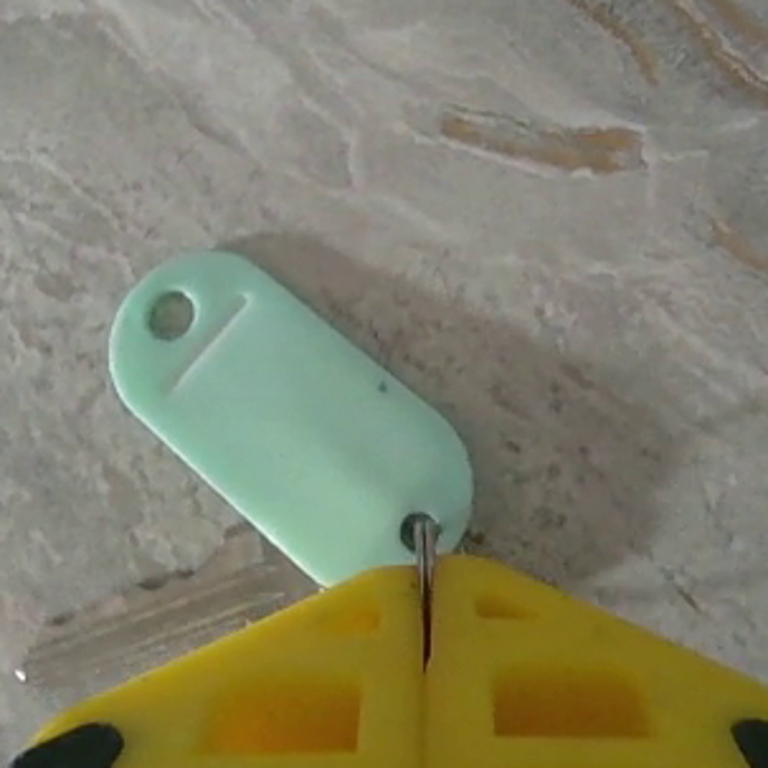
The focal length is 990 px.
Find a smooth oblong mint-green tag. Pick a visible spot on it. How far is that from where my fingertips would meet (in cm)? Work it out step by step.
Where the fingertips would meet: at (425, 616), depth: about 9.3 cm
Smooth oblong mint-green tag: at (290, 419), depth: about 11.2 cm
Ahead = object depth - fingertip depth = 11.2 - 9.3 = 1.9 cm
Right of the fingertips: about -1.5 cm
Down from the fingertips: about -1.5 cm
Distance = sqrt(ahead^2 + right^2 + down^2) = sqrt(1.9^2 + (-1.5)^2 + (-1.5)^2) = 2.8 cm
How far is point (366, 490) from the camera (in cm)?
10.9
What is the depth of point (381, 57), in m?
0.12
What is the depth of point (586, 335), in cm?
11.3
